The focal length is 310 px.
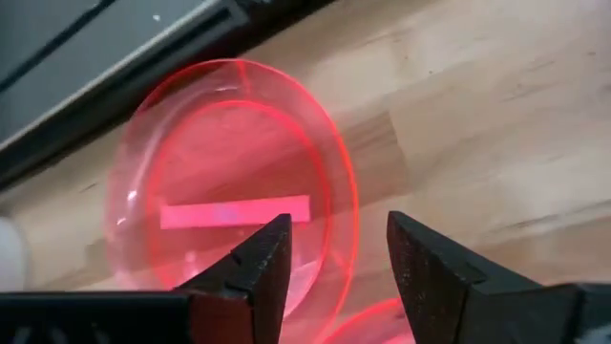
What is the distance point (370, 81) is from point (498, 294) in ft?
0.336

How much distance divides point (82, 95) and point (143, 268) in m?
0.123

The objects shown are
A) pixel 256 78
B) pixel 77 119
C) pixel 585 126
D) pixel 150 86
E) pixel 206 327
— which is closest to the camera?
pixel 206 327

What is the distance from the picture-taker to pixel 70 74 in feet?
0.796

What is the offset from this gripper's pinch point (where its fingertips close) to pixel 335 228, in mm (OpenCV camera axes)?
(1, 6, 30)

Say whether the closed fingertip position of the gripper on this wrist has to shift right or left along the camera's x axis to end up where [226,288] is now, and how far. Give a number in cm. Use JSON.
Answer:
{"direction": "left", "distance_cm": 2.6}

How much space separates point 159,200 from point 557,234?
193mm

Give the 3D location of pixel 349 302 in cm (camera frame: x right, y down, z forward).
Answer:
(1.7, 5.6, 13.5)

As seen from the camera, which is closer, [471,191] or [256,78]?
[471,191]

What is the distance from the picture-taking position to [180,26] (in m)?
0.163

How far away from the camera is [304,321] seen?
14.3 centimetres

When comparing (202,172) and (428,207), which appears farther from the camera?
(202,172)

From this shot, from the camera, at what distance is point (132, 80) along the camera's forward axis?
18.6 centimetres

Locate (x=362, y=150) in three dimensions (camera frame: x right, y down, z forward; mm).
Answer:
(23, -10, 136)

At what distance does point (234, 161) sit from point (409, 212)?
92 millimetres

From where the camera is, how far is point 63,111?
21.5cm

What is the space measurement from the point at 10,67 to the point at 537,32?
1.271 feet

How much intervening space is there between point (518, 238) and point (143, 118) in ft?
0.684

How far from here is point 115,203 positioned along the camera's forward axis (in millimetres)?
203

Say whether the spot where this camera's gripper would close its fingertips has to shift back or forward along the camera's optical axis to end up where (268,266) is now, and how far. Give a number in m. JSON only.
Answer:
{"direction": "back", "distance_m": 0.040}

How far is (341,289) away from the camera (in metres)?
0.137

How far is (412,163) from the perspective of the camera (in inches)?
4.99

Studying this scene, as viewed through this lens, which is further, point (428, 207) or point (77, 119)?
point (77, 119)

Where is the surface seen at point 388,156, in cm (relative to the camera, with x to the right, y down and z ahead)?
(3.3, -0.7, 13.1)

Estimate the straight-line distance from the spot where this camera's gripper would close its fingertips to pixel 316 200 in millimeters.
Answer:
36

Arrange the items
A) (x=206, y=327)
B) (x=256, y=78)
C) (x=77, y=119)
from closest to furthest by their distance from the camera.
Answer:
1. (x=206, y=327)
2. (x=256, y=78)
3. (x=77, y=119)

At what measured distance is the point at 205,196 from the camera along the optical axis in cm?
17.1
